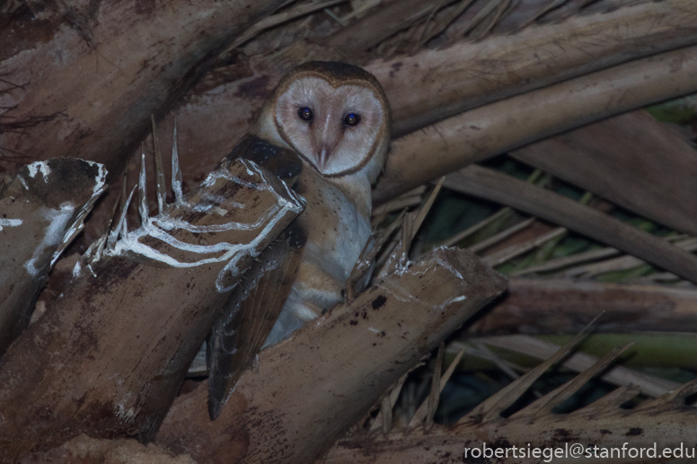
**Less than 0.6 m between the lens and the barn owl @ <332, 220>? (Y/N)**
N

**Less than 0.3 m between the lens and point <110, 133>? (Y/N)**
N

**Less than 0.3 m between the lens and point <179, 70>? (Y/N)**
N

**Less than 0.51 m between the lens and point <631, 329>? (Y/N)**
N

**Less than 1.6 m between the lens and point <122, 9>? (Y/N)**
Y

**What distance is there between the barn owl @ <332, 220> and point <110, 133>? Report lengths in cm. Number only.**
21.1

